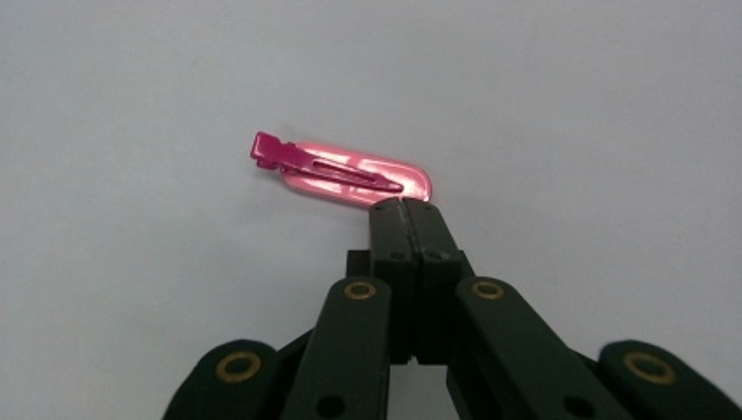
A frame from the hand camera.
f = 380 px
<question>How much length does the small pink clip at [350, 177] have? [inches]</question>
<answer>2.1</answer>
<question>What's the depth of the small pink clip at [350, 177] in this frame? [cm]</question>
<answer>11.4</answer>
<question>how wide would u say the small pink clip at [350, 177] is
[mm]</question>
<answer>15</answer>
